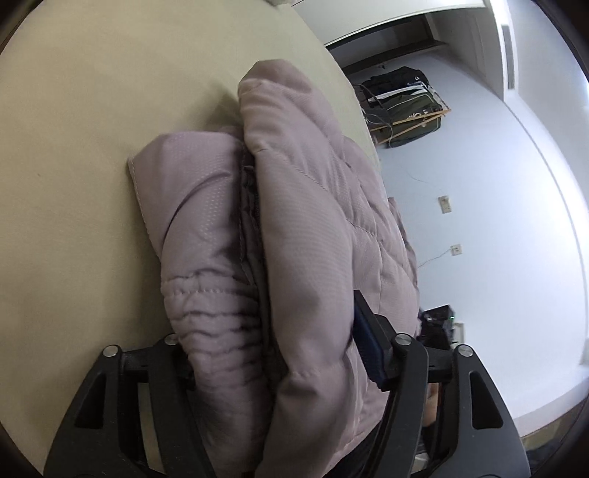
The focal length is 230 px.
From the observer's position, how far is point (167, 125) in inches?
5.07

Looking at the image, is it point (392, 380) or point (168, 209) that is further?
point (168, 209)

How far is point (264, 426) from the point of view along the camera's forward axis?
0.073 m

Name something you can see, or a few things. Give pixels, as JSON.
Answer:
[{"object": "beige bed sheet", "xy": [81, 154]}]

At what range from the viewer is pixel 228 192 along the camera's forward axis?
0.095m

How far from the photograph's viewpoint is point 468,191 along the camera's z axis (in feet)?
4.963

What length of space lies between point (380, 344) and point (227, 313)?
58 mm

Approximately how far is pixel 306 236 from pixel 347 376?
6.0 cm

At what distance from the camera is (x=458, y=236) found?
1.493m

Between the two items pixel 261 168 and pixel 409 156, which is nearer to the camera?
pixel 261 168

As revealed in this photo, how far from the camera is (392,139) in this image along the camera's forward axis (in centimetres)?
198.2

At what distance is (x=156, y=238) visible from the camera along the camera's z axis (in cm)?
8.9

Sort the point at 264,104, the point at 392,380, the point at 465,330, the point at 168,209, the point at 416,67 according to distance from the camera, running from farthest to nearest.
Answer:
the point at 416,67 → the point at 465,330 → the point at 264,104 → the point at 168,209 → the point at 392,380

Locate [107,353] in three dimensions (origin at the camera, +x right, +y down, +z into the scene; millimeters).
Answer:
(-70, 45, 60)

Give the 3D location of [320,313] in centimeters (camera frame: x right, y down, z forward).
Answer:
(1.2, 2.7, 7.8)

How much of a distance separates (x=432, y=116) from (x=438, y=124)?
0.393ft

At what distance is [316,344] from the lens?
0.076 m
